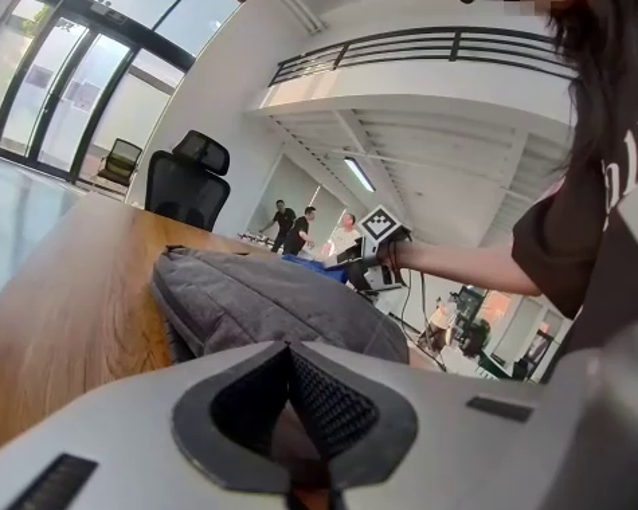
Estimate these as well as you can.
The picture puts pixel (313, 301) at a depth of 0.22 metres.
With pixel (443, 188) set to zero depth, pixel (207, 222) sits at -1.99 metres.
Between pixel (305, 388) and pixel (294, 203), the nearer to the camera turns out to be pixel (305, 388).
